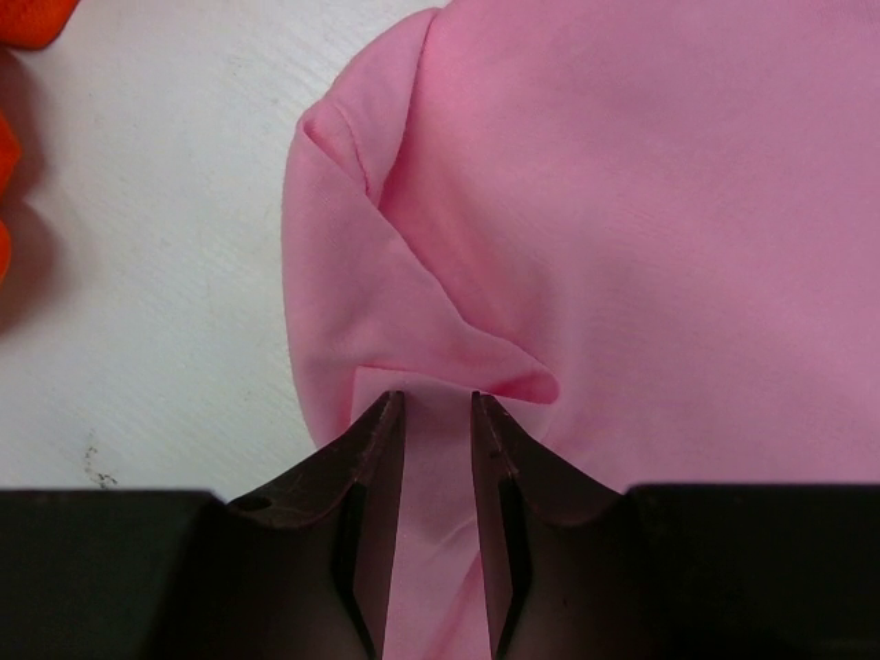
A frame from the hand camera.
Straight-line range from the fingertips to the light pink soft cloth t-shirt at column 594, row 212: 7cm.
